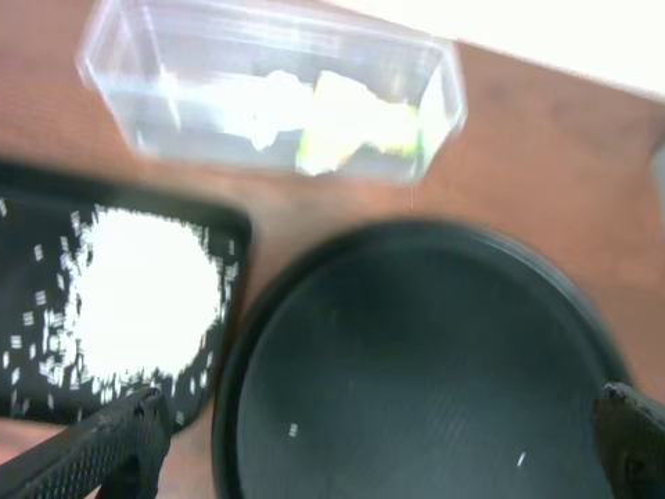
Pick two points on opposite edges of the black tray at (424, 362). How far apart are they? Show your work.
True size ≈ 35.3 cm
Opposite edges: (229, 359), (619, 359)
Size in pixels = 619 - 229 = 390 px
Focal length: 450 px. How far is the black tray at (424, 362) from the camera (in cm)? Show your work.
Distance = focal length · true size / size in pixels = 450 · 35.3 / 390 = 40.7 cm
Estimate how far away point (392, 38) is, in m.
0.452
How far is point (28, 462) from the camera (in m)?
0.062
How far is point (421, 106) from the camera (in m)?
0.496
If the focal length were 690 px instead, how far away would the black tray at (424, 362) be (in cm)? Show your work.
Distance = focal length · true size / size in pixels = 690 · 35.3 / 390 = 62.5 cm
